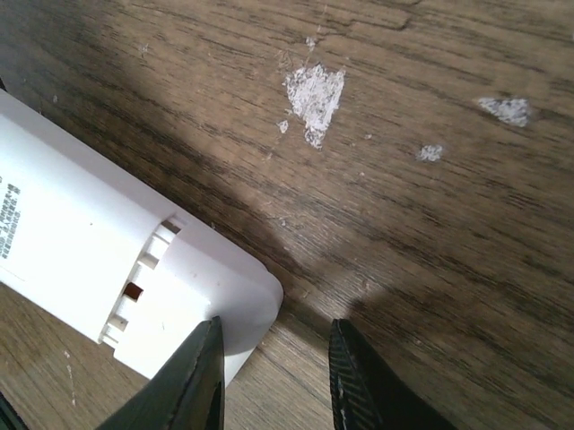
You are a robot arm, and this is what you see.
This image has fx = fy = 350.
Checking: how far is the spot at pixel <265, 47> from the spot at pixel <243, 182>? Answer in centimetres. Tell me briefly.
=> Approximately 3.9 cm.
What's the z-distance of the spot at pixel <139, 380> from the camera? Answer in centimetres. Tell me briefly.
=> 15.4 cm.
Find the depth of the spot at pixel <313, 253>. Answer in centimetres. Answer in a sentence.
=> The depth is 9.9 cm.
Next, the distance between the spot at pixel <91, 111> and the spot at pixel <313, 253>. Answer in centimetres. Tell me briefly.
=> ~10.6 cm
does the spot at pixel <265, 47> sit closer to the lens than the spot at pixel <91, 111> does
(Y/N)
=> Y
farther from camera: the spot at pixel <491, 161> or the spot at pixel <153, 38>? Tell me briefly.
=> Looks like the spot at pixel <153, 38>.
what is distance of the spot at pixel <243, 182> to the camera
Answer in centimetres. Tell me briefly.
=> Around 10.7 cm.
